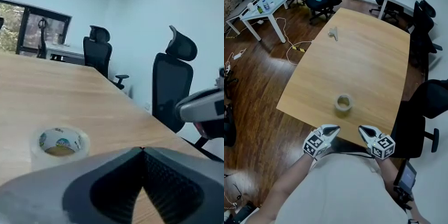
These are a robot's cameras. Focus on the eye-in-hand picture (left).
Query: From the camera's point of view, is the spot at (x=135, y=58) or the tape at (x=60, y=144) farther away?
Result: spot at (x=135, y=58)
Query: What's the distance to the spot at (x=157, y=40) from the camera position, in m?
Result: 1.44
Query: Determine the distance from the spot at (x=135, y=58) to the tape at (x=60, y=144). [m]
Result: 1.82
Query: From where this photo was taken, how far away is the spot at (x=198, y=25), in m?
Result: 0.95
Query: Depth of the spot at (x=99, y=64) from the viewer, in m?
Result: 1.49
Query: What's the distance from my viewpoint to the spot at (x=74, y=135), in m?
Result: 0.27
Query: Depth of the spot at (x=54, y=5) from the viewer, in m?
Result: 2.02
